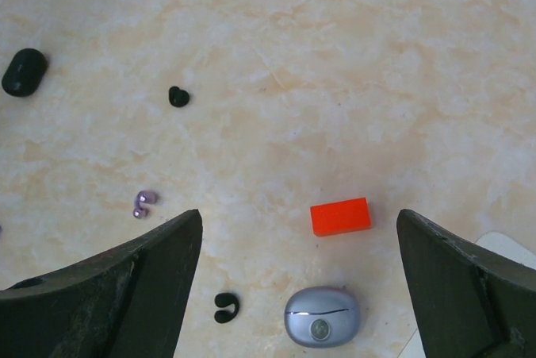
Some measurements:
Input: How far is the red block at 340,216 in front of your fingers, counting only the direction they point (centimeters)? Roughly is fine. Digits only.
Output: 8
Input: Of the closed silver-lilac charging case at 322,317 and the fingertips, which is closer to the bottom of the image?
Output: the closed silver-lilac charging case at 322,317
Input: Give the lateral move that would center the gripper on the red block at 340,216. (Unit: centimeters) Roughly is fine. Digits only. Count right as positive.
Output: 3
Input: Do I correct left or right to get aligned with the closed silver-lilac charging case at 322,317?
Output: right
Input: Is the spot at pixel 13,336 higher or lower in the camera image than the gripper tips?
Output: lower
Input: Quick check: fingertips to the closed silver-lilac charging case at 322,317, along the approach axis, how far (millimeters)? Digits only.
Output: 7
